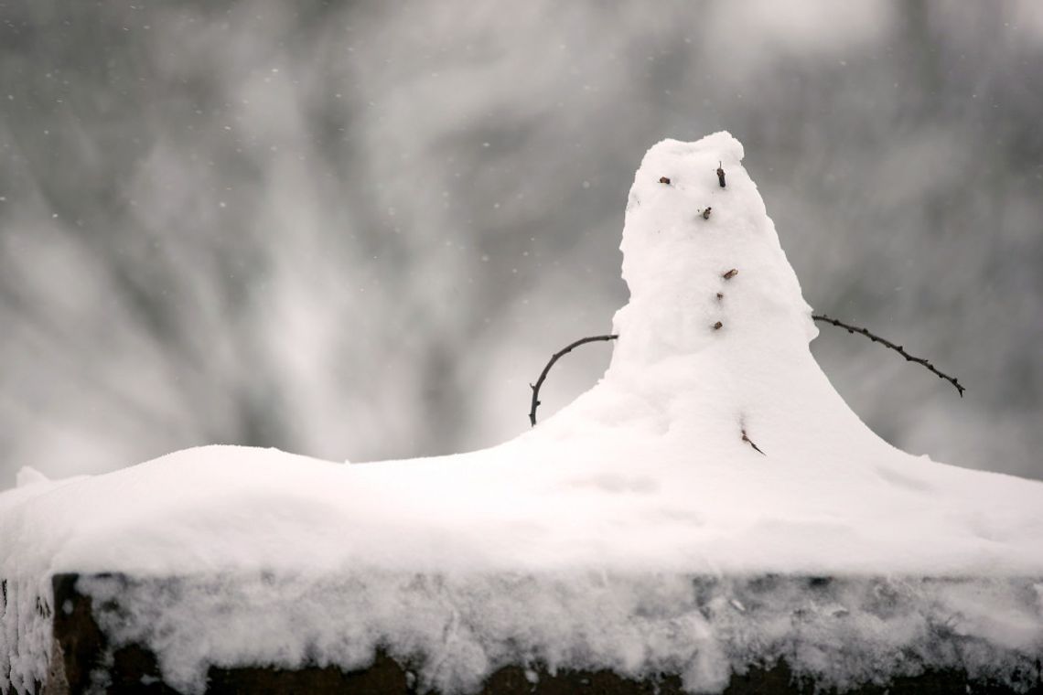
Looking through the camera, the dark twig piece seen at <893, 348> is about 85 centimetres away.
